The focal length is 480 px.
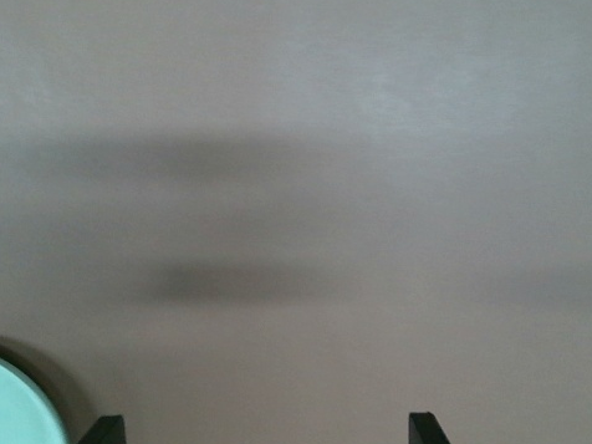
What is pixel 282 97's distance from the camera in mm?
338

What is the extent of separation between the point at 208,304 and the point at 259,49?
19.1 centimetres

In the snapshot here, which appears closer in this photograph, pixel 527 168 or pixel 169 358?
pixel 527 168

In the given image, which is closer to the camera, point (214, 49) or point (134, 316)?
point (214, 49)

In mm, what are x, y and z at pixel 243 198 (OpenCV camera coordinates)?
(-39, -17, 355)

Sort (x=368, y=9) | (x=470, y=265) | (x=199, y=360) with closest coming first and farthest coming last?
(x=368, y=9) → (x=470, y=265) → (x=199, y=360)

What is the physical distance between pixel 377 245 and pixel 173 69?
7.54 inches

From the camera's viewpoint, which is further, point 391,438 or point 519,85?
point 391,438

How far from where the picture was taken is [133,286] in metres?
0.373

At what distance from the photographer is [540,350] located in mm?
369

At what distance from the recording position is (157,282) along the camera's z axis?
37.2cm

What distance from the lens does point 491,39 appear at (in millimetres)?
324

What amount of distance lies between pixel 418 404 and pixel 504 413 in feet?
0.231

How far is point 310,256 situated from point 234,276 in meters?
0.060

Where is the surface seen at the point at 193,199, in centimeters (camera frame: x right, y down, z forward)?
(-7.6, -1.6, 35.6)

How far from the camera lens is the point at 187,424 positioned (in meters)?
0.397

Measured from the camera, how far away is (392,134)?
340 mm

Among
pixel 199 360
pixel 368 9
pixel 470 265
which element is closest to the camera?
pixel 368 9

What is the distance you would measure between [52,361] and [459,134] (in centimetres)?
36.4

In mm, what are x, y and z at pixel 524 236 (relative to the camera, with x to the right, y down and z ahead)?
(168, 11, 351)

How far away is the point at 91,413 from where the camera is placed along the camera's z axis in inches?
15.71

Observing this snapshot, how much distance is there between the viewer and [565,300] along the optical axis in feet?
1.180
